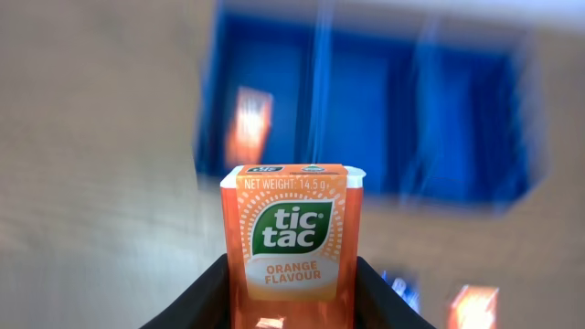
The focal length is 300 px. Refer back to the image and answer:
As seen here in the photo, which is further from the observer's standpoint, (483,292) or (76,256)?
(483,292)

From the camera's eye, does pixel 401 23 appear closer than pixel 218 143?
No

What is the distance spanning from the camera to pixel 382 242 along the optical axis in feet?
1.066

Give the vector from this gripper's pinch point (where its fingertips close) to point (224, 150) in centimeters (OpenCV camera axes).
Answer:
(-6.3, -5.1, 20.5)

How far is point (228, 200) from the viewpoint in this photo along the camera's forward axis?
0.075m

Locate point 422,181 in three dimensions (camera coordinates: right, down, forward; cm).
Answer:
(12.9, 1.5, 27.8)

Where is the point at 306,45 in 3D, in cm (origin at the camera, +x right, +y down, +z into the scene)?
(2.1, -12.1, 29.8)

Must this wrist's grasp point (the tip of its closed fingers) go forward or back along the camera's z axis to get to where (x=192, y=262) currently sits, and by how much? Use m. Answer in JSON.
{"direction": "forward", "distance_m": 0.199}

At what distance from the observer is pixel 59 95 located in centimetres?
32.1

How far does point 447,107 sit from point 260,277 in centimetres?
34.5

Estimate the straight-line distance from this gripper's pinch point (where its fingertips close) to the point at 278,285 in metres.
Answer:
0.020

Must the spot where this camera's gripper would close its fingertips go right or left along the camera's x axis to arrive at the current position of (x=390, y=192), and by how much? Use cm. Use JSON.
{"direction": "right", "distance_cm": 11.5}

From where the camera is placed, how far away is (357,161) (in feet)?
1.110

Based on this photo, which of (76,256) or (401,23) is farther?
(401,23)

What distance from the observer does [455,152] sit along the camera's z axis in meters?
0.336

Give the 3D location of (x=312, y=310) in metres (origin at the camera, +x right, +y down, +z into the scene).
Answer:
(0.007, 0.038, 0.077)

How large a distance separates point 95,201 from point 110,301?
0.098m

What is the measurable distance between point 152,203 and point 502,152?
354 millimetres

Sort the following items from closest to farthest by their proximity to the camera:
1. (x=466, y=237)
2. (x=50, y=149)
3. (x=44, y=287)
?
(x=44, y=287) → (x=50, y=149) → (x=466, y=237)

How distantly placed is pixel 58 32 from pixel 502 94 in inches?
19.27

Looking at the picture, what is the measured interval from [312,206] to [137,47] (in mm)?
361

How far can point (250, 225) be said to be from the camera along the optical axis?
0.245 feet

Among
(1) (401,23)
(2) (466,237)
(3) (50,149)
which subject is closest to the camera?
(3) (50,149)

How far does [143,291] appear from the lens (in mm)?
283

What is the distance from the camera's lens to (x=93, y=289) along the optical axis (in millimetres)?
278

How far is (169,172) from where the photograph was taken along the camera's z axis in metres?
0.315

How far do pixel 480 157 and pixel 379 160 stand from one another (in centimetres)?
10.2
